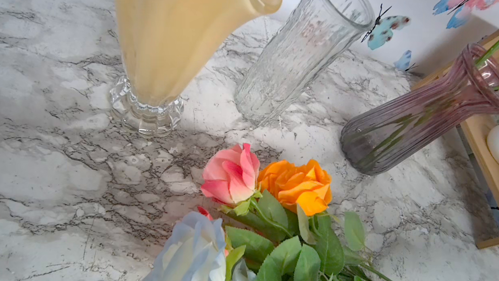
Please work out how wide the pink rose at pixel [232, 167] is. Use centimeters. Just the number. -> 5.2
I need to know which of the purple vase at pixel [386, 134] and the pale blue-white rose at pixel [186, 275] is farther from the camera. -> purple vase
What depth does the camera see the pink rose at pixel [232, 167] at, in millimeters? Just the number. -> 261
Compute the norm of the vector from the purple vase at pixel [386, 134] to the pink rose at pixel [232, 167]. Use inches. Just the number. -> 10.9
